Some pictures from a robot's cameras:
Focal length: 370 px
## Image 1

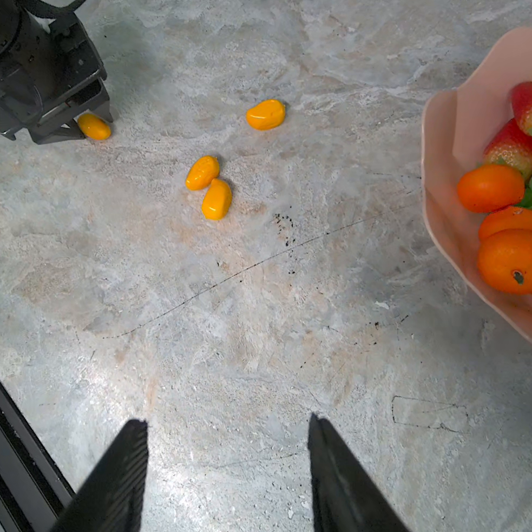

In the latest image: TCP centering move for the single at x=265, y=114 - Right 4.5 cm, up 2.0 cm.
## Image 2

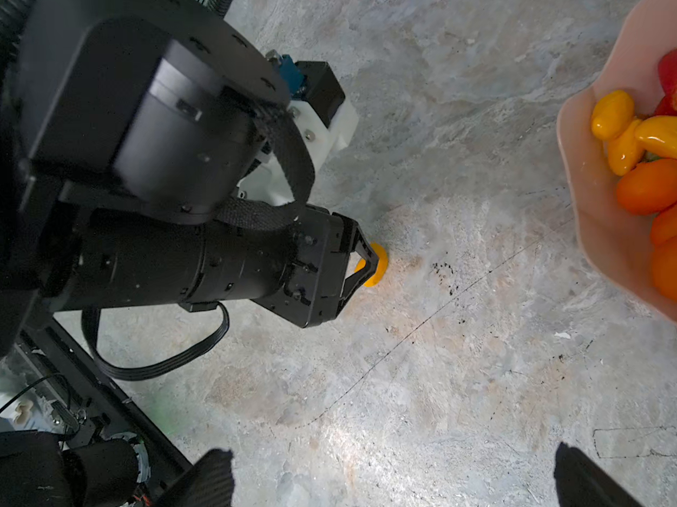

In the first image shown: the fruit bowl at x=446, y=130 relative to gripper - Right 18.6 cm, up 2.1 cm, forward 23.9 cm.
